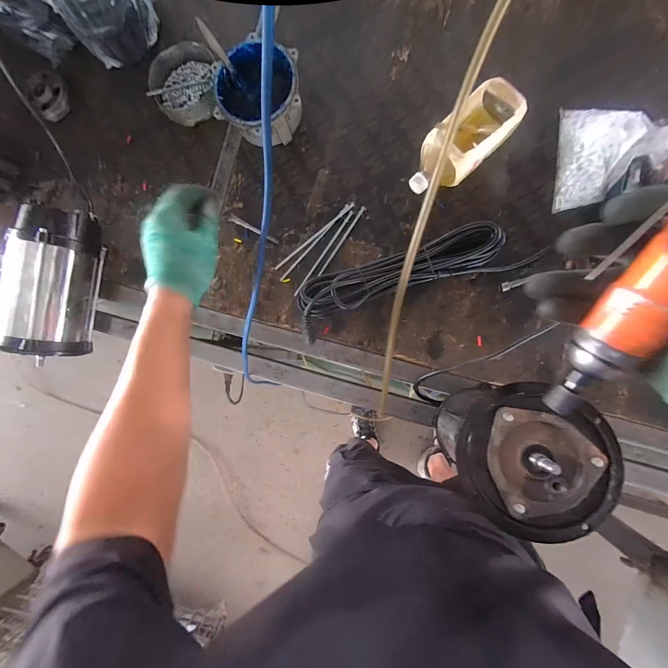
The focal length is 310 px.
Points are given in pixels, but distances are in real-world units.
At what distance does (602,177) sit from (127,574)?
31.42 inches

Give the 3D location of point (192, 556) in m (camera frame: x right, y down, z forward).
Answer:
(-0.615, 0.971, 1.362)

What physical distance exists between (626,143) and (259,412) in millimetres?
1376

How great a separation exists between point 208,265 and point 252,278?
0.794ft

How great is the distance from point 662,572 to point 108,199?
1405 millimetres

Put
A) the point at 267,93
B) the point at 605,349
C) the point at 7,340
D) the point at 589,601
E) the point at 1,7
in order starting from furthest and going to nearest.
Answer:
1. the point at 1,7
2. the point at 7,340
3. the point at 589,601
4. the point at 267,93
5. the point at 605,349

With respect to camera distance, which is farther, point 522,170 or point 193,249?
point 522,170

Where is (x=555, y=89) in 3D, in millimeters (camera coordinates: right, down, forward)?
(404, -448, 572)

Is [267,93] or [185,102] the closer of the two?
[267,93]

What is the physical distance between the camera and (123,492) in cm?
29.0

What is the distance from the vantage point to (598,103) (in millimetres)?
572

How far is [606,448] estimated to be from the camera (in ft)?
0.945

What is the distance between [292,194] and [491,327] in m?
0.441

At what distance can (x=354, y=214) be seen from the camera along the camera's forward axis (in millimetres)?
590

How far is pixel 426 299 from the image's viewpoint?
0.548 m

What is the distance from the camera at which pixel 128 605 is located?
0.710 ft

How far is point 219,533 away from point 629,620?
1.386 metres

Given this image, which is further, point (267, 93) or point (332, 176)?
point (332, 176)

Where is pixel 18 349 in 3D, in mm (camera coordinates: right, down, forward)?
(-517, 25, 513)

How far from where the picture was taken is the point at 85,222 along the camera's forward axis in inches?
22.42

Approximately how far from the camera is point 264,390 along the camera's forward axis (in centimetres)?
133.5

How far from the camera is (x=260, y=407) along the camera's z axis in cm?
138.6

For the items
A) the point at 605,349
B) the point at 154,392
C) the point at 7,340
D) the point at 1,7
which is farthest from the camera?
the point at 1,7
